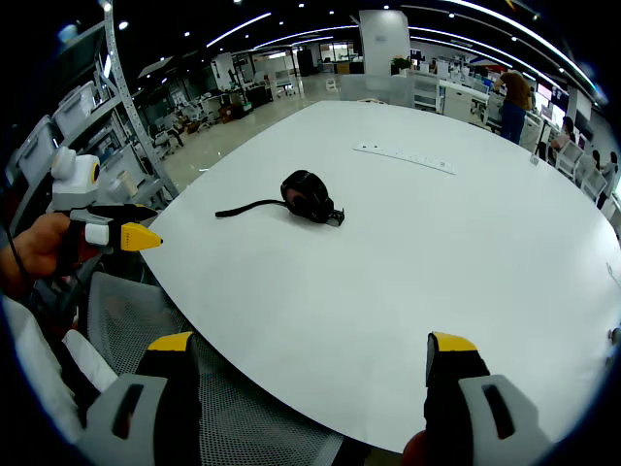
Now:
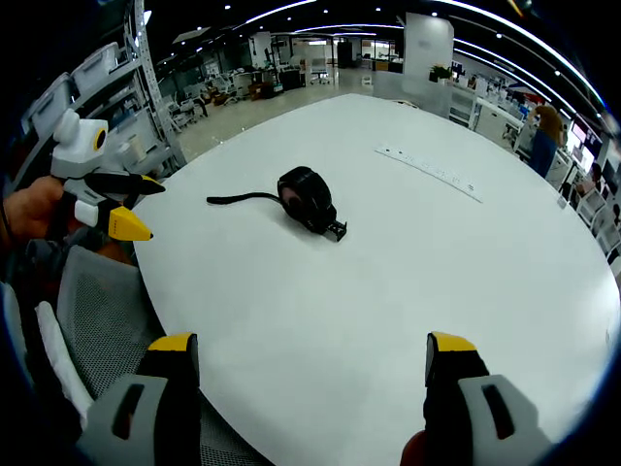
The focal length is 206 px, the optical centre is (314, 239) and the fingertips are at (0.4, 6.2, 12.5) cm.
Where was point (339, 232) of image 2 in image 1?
[339, 218]
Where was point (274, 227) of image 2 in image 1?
[282, 225]
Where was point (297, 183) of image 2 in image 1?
[298, 183]
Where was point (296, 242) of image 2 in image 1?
[304, 234]
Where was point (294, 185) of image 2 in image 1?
[296, 186]
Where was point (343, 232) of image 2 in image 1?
[342, 217]
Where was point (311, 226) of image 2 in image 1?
[315, 217]
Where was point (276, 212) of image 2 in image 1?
[281, 213]
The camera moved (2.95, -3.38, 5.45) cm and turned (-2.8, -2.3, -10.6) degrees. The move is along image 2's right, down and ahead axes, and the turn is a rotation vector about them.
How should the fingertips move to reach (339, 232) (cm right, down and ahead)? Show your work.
In image 1: (339, 218)
Lens distortion: small
Corrected for the turn = (339, 218) rotated by (2.8, 2.3, 10.6) degrees = (352, 213)
Parallax in y = 213 - 232 = -19 px
Pixels from centre = 213 - 239 = -26 px
Depth = (focal length * move down - pixels from centre * move ahead) / parallax = (206 * (-3.38) - (-26) * 5.45) / (-19) = (-696.28 - (-141.7)) / (-19) = -554.58 / (-19) = 29.2 cm
Right of the camera = (x - centre x) * depth / focal length = (339 - 314) * 29.2 / 206 = 3.5 cm
Down from the camera = (y - centre y) * depth / focal length = (232 - 239) * 29.2 / 206 = -1.0 cm
Offset = (right, down, depth) - fingertips = (3.5, -1.0, 29.2) - (0.4, 6.2, 12.5) = (3.1, -7.2, 16.7) cm
Would the fingertips close on that exact spot? no
